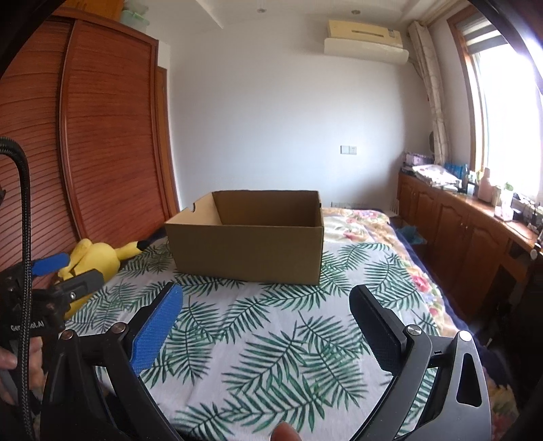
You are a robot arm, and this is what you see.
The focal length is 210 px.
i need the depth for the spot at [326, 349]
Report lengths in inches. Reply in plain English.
Measured from the camera, the spot at [326, 349] is 9.5 in away.

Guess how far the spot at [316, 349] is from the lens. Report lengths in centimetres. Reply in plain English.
The estimated depth of the spot at [316, 349] from the camera is 24.4 cm.

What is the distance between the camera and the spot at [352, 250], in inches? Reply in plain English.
The spot at [352, 250] appears at a camera distance of 18.6 in.

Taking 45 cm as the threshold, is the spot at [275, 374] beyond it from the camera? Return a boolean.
false

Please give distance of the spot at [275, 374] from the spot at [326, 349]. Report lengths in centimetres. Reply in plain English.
Going straight from the spot at [275, 374] to the spot at [326, 349] covers 7.8 cm.

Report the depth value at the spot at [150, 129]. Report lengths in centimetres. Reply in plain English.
The range from the camera to the spot at [150, 129] is 109.0 cm.

